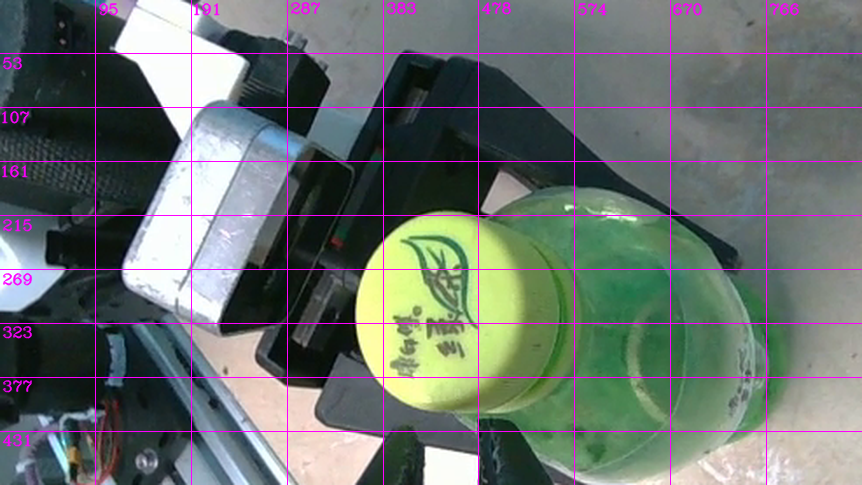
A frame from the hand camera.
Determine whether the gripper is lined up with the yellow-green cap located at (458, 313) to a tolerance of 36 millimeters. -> Yes.
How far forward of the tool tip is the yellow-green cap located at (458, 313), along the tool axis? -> About 11 millimeters.
